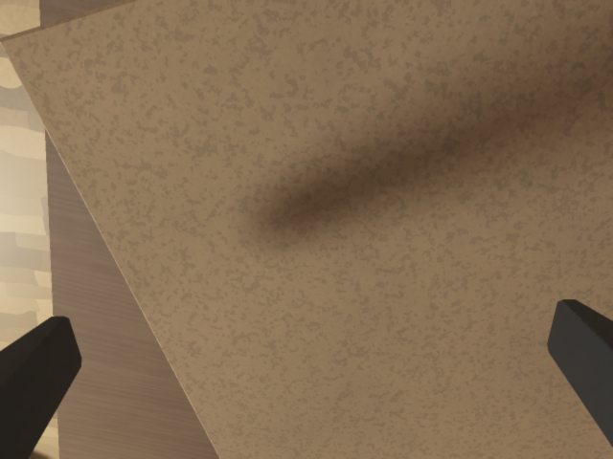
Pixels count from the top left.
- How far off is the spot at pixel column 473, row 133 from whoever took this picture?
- 9.3 cm.
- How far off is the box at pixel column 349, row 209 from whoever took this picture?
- 10.2 cm.
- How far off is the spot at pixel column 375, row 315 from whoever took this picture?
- 11.6 cm.
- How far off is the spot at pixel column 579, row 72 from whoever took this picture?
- 8.6 cm.
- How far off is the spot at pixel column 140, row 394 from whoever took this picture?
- 21.9 cm.
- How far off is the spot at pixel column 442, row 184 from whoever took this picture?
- 9.8 cm.
